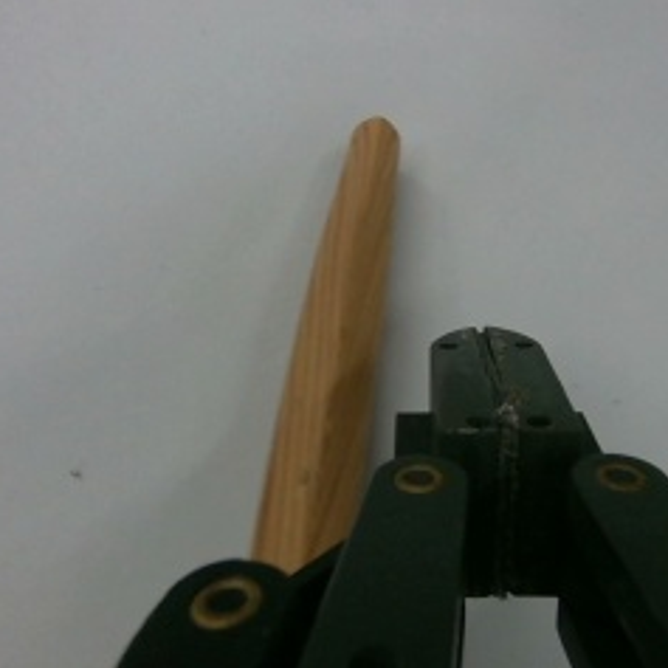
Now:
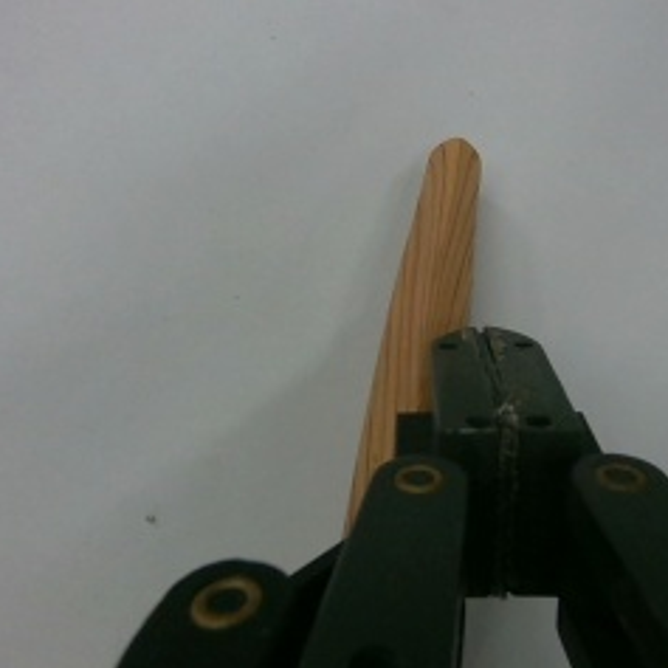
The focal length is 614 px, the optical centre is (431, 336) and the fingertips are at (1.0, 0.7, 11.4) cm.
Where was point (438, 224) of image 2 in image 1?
[353, 193]
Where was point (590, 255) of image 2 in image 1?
[500, 221]
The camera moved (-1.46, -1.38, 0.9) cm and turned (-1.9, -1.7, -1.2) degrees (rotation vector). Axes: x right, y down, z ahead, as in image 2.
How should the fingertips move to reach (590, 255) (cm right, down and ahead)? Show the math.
Match in image 1: (500, 221)
Lens distortion: small
Corrected for the turn = (500, 221) rotated by (1.9, 1.7, 1.2) degrees = (522, 201)
Shift in x = 522 − 590 = -68 px
Pixels from centre = 522 − 431 = 91 px
Depth = (focal length × move right − pixels from centre × move ahead) ÷ shift = (614 × (-1.46) − 91 × 0.9) ÷ (-68) = (-896.44 − 81.9) ÷ (-68) = -978.34 ÷ (-68) = 14.4 cm
Right of the camera = (x − centre x) × depth ÷ focal length = (590 − 431) × 14.4 ÷ 614 = 3.7 cm
Down from the camera = (y − centre y) × depth ÷ focal length = (255 − 336) × 14.4 ÷ 614 = -1.9 cm
From the fingertips = (right, down, depth) − fingertips = (3.7, -1.9, 14.4) − (1.0, 0.7, 11.4) = (2.7, -2.6, 3.0) cm
Between the fingers? no
